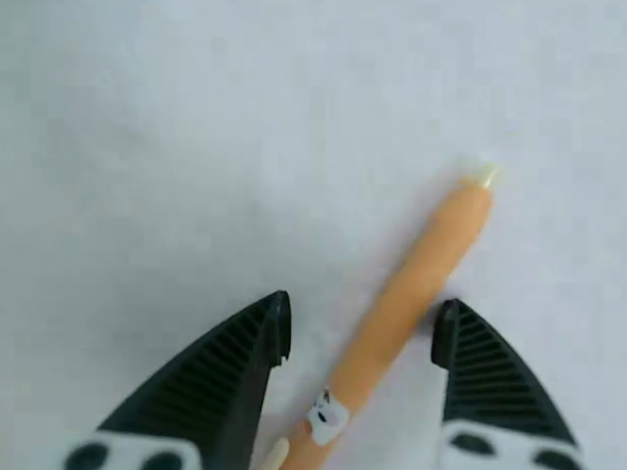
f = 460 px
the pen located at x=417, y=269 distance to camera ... 13.0 cm
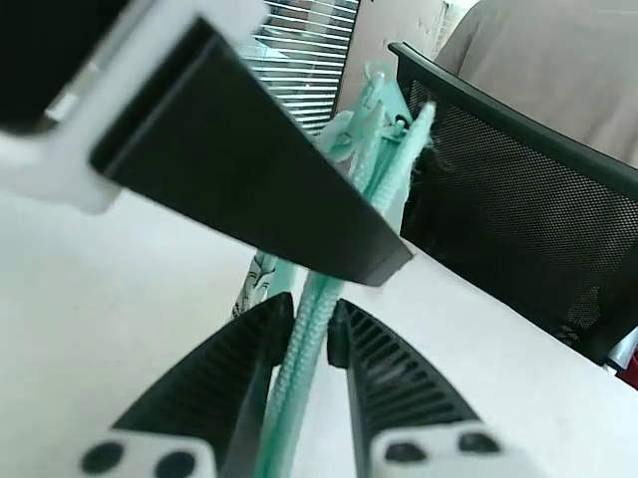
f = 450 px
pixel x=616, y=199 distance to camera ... 48.8 cm
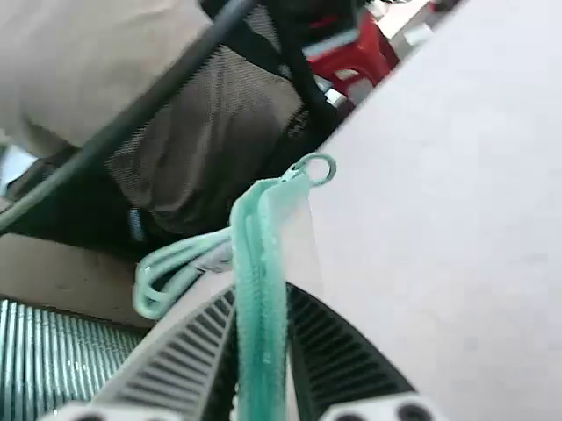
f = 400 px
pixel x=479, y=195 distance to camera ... 35.4 cm
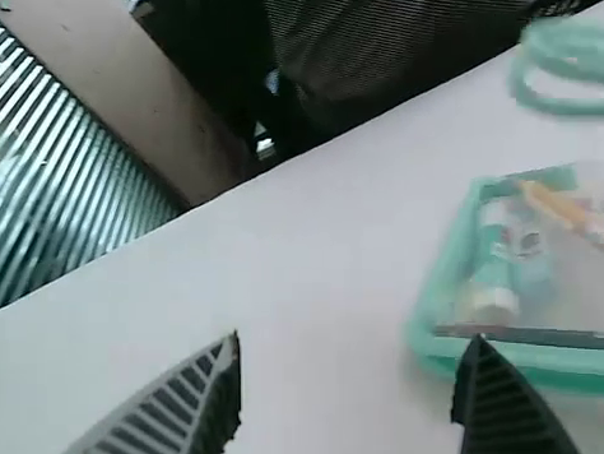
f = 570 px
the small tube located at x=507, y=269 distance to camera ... 32.0 cm
